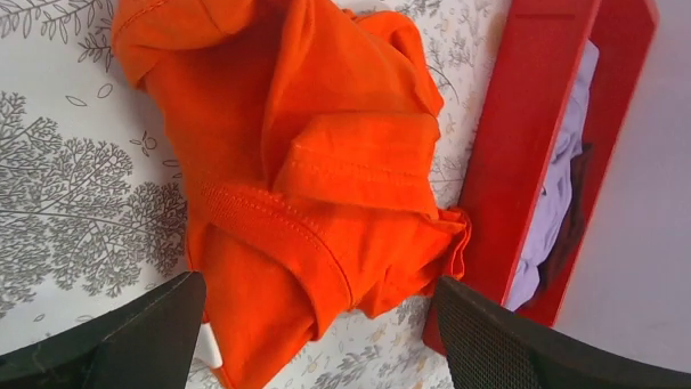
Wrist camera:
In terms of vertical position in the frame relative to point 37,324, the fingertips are further up.
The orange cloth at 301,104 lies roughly 8 cm from the fingertips.
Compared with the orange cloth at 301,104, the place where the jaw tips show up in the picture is lower.
